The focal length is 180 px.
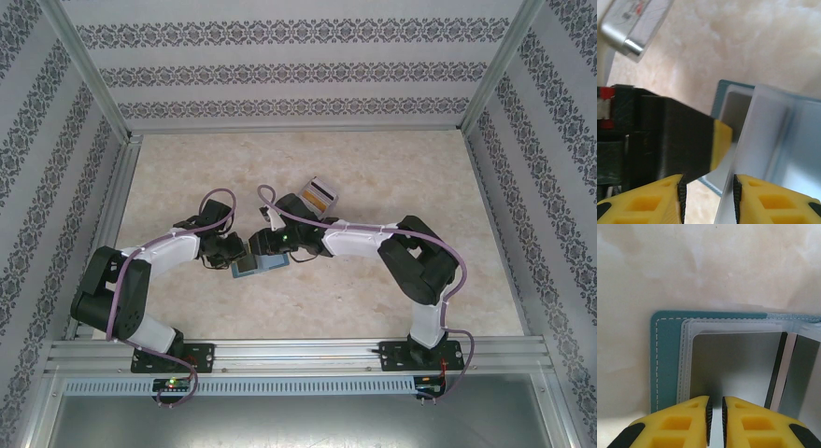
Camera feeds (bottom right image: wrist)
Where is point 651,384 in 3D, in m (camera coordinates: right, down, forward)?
(-0.027, 0.023, 0.087)

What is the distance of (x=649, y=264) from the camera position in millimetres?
74

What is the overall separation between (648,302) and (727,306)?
0.04 metres

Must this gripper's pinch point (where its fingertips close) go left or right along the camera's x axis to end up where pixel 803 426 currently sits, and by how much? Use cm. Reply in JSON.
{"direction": "right", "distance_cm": 2.8}

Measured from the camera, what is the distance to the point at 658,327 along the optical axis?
0.264 ft

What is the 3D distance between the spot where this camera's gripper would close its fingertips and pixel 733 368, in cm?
2.0

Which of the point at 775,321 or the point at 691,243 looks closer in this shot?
the point at 691,243

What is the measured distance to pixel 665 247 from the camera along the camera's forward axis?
74 mm

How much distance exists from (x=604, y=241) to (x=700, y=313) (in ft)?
0.15

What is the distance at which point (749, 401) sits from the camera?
0.349ft

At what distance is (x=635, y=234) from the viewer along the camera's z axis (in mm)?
69

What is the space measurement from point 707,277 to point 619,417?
80mm

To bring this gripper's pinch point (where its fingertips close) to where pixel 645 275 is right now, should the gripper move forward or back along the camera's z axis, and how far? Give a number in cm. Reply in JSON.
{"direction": "back", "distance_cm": 1.9}

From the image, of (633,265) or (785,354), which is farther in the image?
(785,354)

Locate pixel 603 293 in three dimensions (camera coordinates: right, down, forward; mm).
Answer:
(-41, -16, 72)

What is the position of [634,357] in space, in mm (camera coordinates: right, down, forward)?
(-33, 10, 84)

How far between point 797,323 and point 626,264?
3.48 inches

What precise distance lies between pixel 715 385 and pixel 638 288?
0.06 metres

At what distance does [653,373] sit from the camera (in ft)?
0.28

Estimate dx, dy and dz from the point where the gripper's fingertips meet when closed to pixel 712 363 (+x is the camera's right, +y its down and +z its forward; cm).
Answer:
(-0.2, -2.1, -0.2)

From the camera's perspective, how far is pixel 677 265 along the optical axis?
0.254 feet

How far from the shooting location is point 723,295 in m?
0.09

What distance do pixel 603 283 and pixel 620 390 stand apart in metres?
0.05

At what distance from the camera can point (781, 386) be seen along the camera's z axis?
0.352 ft

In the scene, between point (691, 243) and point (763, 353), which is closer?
point (691, 243)
